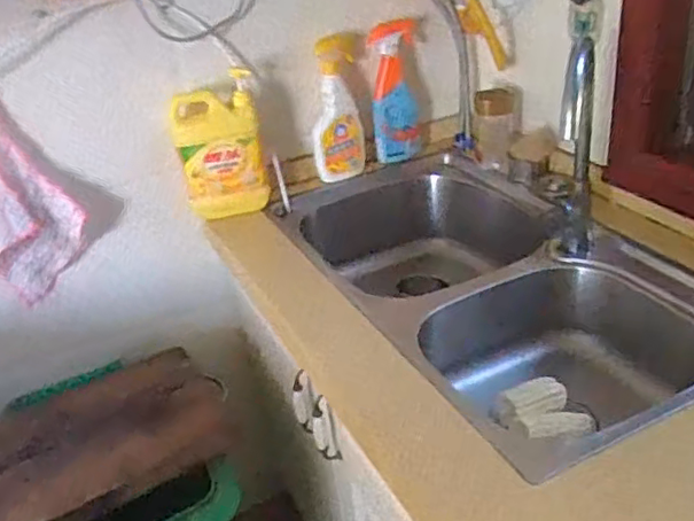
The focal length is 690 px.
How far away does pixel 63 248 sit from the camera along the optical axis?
45.94 inches

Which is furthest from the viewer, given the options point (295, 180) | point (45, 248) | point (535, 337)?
point (295, 180)

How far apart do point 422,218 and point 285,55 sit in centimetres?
39.4

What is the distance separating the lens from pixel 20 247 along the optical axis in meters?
1.16

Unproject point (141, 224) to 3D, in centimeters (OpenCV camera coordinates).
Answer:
(-37.4, -6.6, 125.3)

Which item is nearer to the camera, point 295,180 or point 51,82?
point 51,82

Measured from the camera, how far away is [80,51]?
1.10 meters

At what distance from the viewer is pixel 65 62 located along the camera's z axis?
43.46 inches

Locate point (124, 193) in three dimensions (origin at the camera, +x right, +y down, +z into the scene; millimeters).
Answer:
(-396, -119, 1225)

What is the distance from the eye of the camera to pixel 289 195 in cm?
128.8

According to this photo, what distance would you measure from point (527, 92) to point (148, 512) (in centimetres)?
97.6

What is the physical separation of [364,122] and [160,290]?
1.656ft

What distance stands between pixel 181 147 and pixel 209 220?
0.457 ft

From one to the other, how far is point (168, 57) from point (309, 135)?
0.947 ft

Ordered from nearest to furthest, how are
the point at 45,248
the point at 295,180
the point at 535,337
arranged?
the point at 535,337 < the point at 45,248 < the point at 295,180

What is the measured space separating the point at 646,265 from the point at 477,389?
12.23 inches

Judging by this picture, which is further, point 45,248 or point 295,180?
point 295,180

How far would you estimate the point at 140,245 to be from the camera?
4.151ft

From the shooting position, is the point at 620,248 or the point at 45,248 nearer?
the point at 620,248

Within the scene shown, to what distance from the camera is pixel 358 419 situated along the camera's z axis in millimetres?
805

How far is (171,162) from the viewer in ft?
4.04

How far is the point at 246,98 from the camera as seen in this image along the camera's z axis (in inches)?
46.31

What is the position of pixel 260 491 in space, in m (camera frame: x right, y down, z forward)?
(-0.213, 0.572, 1.706)
